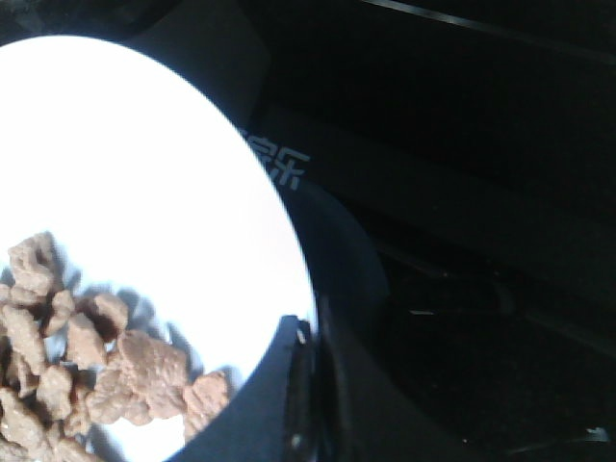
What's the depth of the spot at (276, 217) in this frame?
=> ~5in.
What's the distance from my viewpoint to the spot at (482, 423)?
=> ~6in.
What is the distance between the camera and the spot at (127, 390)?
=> ~6in.
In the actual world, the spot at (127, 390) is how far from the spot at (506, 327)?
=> ~5in.
